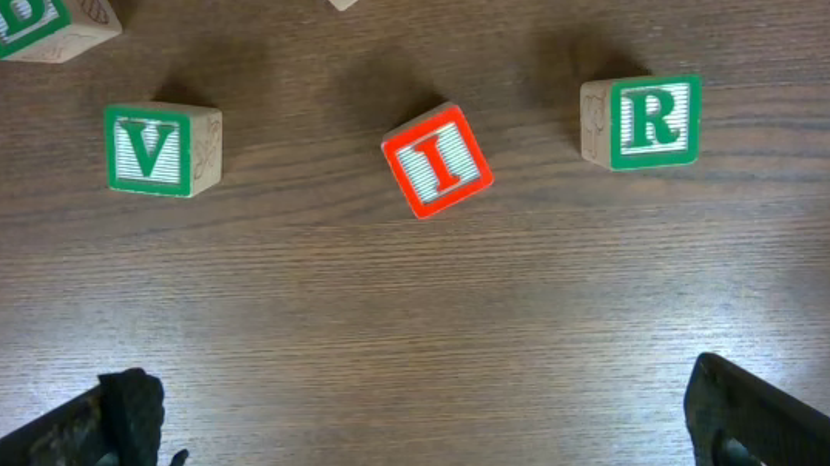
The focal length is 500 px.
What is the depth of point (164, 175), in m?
0.17
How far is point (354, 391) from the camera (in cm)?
23.1
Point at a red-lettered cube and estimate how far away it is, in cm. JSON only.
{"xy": [431, 148], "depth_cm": 17.1}
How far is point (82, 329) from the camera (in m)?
0.22
